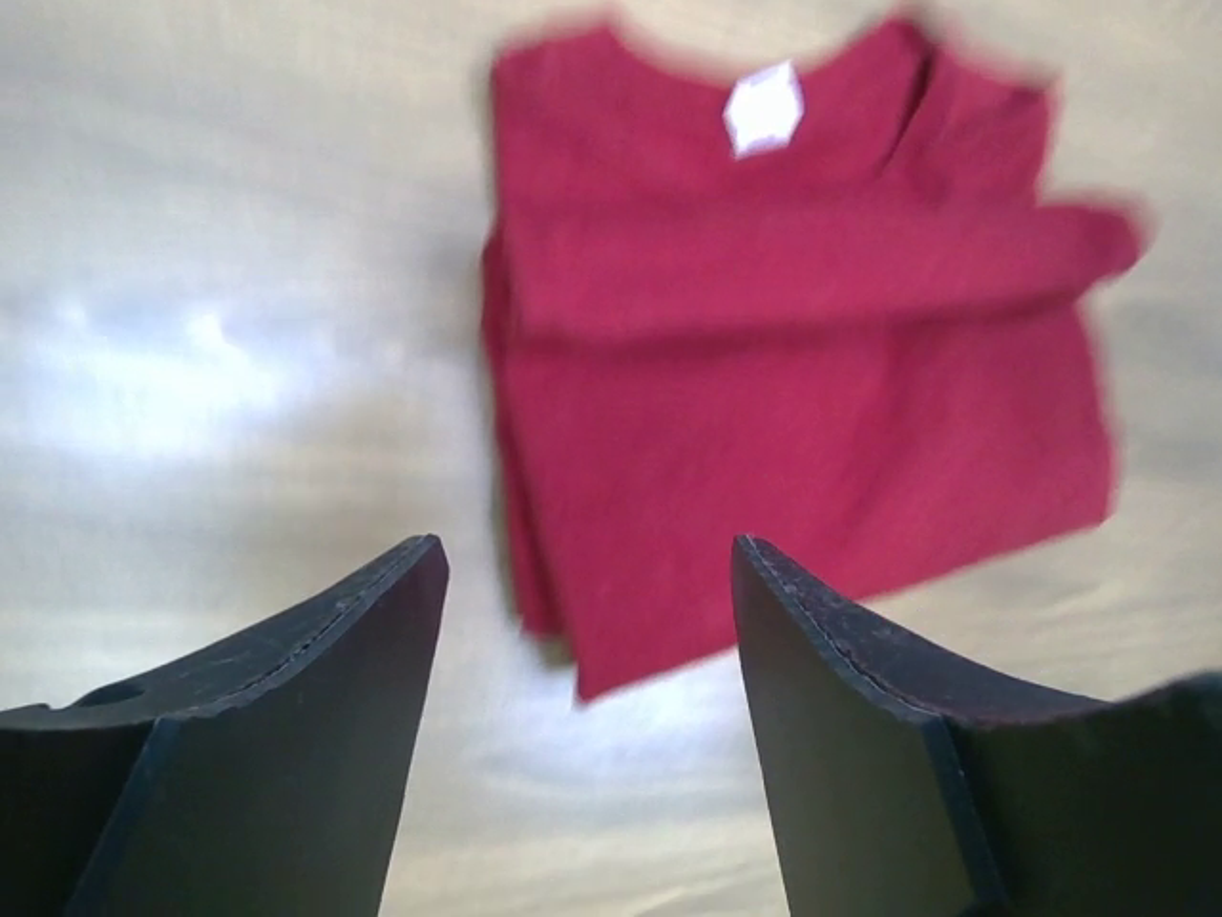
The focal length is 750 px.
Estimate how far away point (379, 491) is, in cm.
25.6
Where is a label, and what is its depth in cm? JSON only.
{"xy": [766, 109], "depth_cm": 29.9}
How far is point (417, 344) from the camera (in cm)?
25.8
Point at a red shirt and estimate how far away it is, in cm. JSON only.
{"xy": [812, 344], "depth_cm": 30.8}
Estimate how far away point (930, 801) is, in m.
0.059
